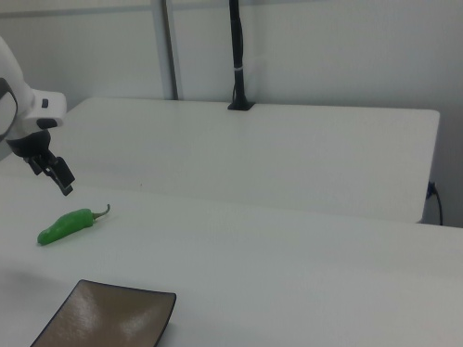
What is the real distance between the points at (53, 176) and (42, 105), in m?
0.152
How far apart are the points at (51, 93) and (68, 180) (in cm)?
16.4
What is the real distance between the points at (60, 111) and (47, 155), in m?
0.108
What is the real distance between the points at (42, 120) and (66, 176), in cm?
14.1
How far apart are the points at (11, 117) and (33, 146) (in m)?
0.126
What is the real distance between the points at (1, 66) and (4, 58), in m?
0.013
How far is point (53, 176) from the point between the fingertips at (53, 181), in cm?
7.5
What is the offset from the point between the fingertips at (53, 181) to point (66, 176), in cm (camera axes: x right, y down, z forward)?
3.9, -0.3, -7.2
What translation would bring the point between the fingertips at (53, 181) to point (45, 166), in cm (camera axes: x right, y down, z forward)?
0.3, -2.2, -8.1
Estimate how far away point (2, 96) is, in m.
0.841
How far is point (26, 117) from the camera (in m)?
0.933
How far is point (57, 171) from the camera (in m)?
1.018
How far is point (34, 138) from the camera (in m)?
0.984
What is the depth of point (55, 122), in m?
0.950
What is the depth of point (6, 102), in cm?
85.1
